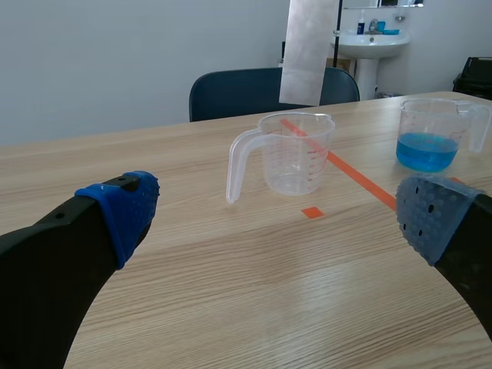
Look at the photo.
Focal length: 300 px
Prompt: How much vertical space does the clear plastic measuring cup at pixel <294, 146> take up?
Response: approx. 0.090 m

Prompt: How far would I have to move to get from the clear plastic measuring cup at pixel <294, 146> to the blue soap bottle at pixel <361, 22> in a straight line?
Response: approx. 2.341 m

